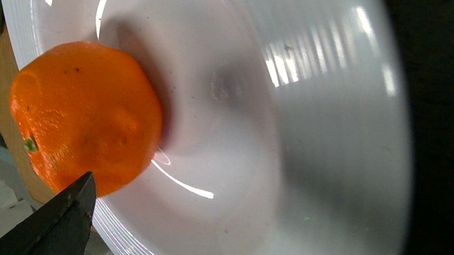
Prompt: The plate at (316, 106) would fall on which page of a book spread, right or left, if the image is printed as-is?
Response: right

Prompt: Laying a cloth over one half of the frame, left or right, which half leaves the orange at (85, 104) uncovered?
Response: right

